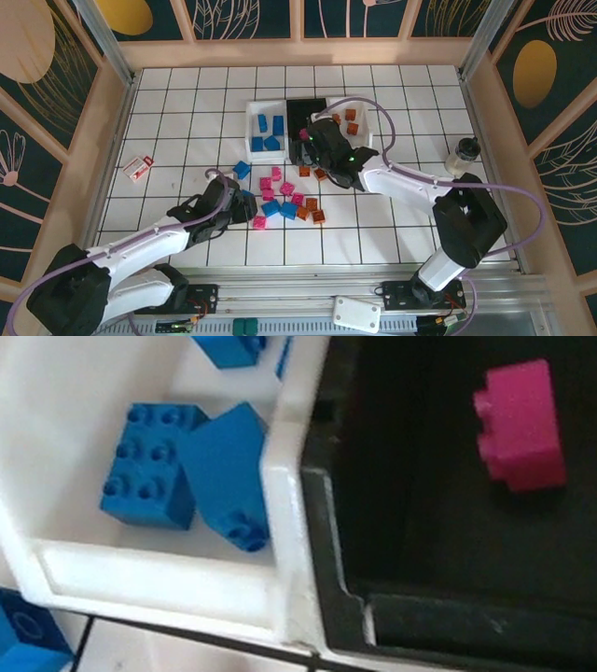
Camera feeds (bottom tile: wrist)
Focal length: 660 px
[request] The magenta brick located at [522, 426] width?
[reply] Close to 25 mm.
[request] What distance is the black tray located at [522, 631] from the camera at?
[reply] The camera is 180 mm from the black tray located at [522, 631].
[request] Longest side of the magenta brick located at [522, 426] — how long?
[reply] Roughly 42 mm.
